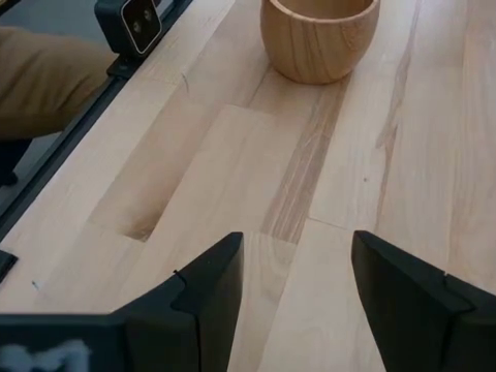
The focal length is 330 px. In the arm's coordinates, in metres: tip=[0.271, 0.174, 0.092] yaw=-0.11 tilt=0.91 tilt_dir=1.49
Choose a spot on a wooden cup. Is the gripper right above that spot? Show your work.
Wooden cup: pixel (317, 31)
Spot straight below the gripper: (289, 310)
Gap right in the picture: about 0.026 m
Gap up in the picture: about 0.179 m
Picture right, in the arm's axes = (cos(yaw), sin(yaw)) = (cos(-0.11), sin(-0.11)) = (0.994, -0.110)
Picture up, in the arm's axes = (-sin(yaw), cos(yaw)) = (0.110, 0.994)
Move = gap right * picture right + gap up * picture up = 0.026 * (0.994, -0.110) + 0.179 * (0.110, 0.994) = (0.046, 0.175) m
Target = tip + move = (0.271, 0.174) + (0.046, 0.175) = (0.317, 0.349) m
Distance to move = sqrt(0.046^2 + 0.175^2) = 0.181 m
Lined up (within 0.02 m)? 0.181 >= 0.02, so no
